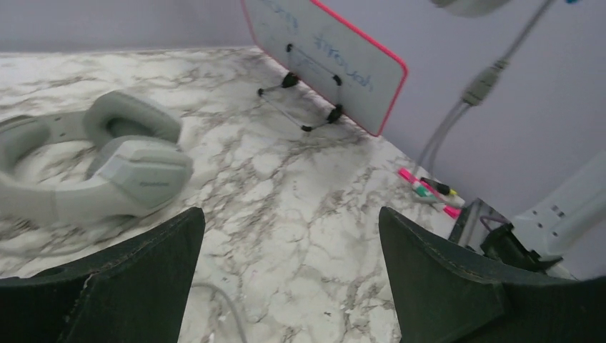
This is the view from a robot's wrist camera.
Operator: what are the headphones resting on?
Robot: the marble-patterned table
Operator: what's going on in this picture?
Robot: a gripper's two dark fingers reach over a marble-patterned table with grey headphones, a small whiteboard on a stand, and some markers and cables.
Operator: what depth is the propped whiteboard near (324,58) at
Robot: roughly 62.7 centimeters
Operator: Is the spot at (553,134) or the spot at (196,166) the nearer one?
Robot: the spot at (196,166)
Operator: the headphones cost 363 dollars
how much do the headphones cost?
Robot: the headphones cost 363 dollars.
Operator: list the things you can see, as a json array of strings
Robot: ["grey headphones", "small whiteboard with a red edge", "wire stand", "markers", "cables", "marble-patterned table", "black gripper fingers"]
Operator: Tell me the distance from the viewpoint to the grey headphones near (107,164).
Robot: roughly 31.7 centimeters
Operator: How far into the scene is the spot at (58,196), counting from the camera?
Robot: roughly 28.9 centimeters
